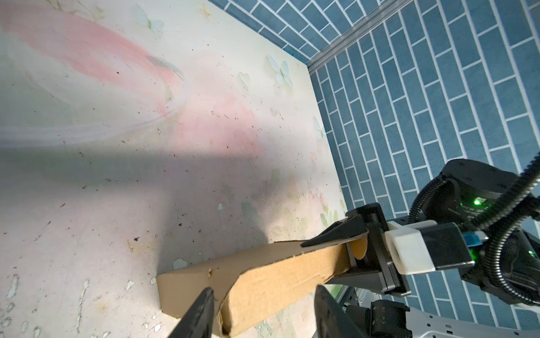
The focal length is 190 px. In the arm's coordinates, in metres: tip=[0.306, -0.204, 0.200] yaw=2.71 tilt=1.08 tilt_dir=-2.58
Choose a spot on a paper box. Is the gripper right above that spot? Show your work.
Paper box: at (257, 279)
Where the gripper would land: (141, 277)
Offset right in the image ≈ 0.027 m
Offset up in the image ≈ 0.004 m
Image right, in the arm's axes = (cos(yaw), sin(yaw)) = (cos(2.71), sin(2.71)) = (-0.908, 0.418)
Image up, in the arm's axes = (-sin(yaw), cos(yaw)) = (-0.418, -0.908)
Move = offset right × image right + offset up × image up = 0.027 × (-0.908, 0.418) + 0.004 × (-0.418, -0.908) = (-0.026, 0.008) m
Target = tip + move = (0.306, -0.204) + (-0.026, 0.008) = (0.280, -0.196) m
Length of the move = √((-0.026)² + 0.008²) = 0.027 m
Lined up (within 0.02 m)? 0.027 ≥ 0.02, so no
